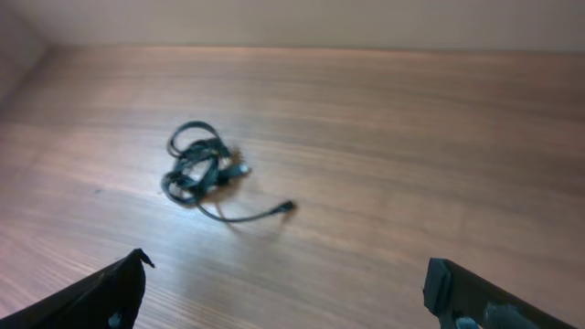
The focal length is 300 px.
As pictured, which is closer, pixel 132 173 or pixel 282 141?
pixel 282 141

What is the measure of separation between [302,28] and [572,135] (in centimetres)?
46.7

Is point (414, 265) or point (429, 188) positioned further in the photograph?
point (429, 188)

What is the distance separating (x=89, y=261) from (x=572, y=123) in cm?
77.8

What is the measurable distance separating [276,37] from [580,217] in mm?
569

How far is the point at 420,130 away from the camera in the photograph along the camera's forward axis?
1.531 ft

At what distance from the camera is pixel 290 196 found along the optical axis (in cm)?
46.7

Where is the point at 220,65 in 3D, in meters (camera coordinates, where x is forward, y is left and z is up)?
(0.655, 0.152, 0.218)

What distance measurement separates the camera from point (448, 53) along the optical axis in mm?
523

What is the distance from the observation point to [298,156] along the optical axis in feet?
1.630

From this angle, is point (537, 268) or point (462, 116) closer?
point (537, 268)

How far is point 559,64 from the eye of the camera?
463mm

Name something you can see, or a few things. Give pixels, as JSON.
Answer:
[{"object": "cables", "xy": [199, 169]}]

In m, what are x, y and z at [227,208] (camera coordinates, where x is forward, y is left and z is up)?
(0.483, 0.102, -0.073)

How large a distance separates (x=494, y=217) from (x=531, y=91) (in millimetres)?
221

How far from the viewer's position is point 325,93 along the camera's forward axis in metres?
0.546

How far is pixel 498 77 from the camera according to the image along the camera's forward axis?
1.567ft

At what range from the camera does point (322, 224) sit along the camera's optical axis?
1.424 ft
